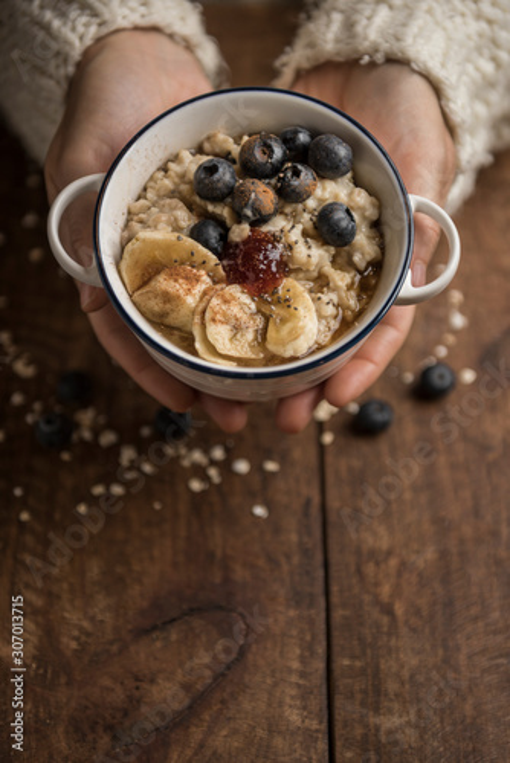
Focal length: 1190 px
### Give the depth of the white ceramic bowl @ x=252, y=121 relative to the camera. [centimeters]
52.0 centimeters, roughly.

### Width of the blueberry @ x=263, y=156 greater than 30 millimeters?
no

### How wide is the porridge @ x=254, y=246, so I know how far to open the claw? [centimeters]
Looks like 10.6 centimeters.

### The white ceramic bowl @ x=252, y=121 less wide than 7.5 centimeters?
no

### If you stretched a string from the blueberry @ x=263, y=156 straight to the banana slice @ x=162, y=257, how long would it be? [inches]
About 2.3 inches apart.

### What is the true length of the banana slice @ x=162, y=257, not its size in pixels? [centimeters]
Probably 3.9 centimeters.

